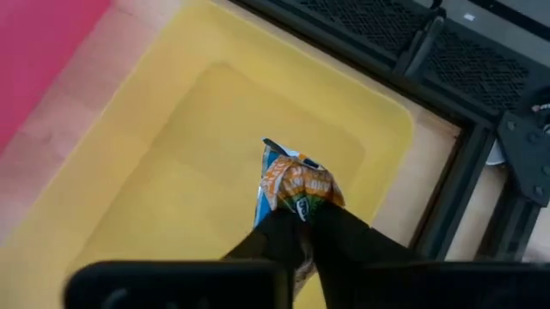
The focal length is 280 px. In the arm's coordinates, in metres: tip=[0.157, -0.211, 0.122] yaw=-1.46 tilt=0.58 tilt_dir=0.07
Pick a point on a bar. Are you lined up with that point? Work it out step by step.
Bar: at (296, 206)
Spot straight below the gripper: (284, 211)
Offset right in the picture ≈ -0.004 m
Offset up in the picture ≈ -0.002 m
Picture right, in the arm's axes = (cos(yaw), sin(yaw)) = (cos(-1.46), sin(-1.46)) = (0.111, -0.994)
Picture up, in the arm's axes = (-sin(yaw), cos(yaw)) = (0.994, 0.111)
Move = offset right × picture right + offset up × picture up = -0.004 × (0.111, -0.994) + (-0.002) × (0.994, 0.111) = (-0.002, 0.004) m
New position = tip + move = (0.157, -0.211) + (-0.002, 0.004) = (0.155, -0.207) m
Length of the move = √((-0.002)² + 0.004²) = 0.004 m
Lined up (within 0.02 m)? 0.004 < 0.02, so yes
